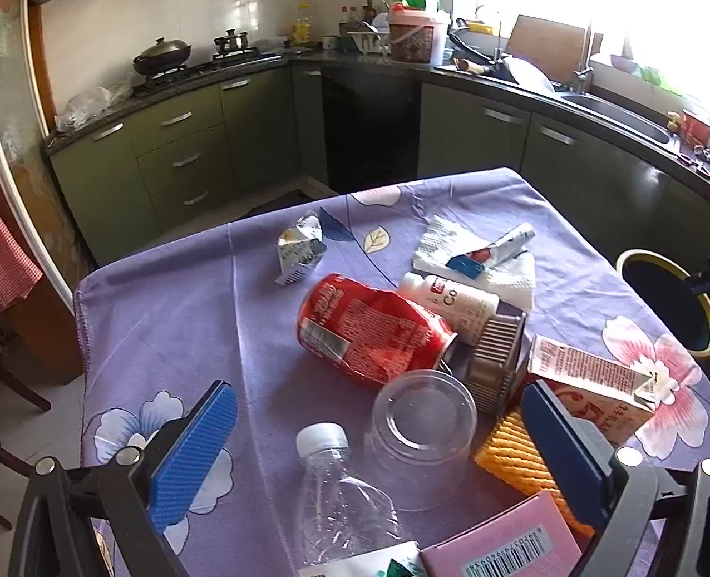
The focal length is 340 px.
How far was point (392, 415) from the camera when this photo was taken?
0.525ft

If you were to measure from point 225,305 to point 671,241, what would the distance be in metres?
0.95

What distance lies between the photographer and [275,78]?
57.87 inches

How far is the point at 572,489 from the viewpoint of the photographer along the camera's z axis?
0.06 metres

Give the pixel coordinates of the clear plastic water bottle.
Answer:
[351, 532]

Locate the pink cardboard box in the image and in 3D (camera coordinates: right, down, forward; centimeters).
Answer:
[497, 565], at (6.9, 14.0, 11.8)

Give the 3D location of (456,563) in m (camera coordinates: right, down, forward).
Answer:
(0.047, 0.136, 0.122)

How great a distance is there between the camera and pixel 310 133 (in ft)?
5.46

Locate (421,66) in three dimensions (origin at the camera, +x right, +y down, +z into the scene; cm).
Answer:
(21.6, -76.8, 98.4)

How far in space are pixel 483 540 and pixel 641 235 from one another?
876 millimetres

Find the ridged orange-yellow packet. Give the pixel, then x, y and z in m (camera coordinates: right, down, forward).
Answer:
(509, 455), at (0.092, 0.102, 0.173)

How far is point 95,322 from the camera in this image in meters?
0.32

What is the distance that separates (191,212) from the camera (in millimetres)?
1614

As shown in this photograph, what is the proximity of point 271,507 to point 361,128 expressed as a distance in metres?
1.41

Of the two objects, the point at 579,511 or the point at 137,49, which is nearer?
the point at 579,511

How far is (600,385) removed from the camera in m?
0.18

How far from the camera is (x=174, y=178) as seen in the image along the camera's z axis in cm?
145.4

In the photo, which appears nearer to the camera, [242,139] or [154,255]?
[154,255]

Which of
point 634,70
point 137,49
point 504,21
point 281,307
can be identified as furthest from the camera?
point 137,49

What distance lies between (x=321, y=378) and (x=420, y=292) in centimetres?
10.7
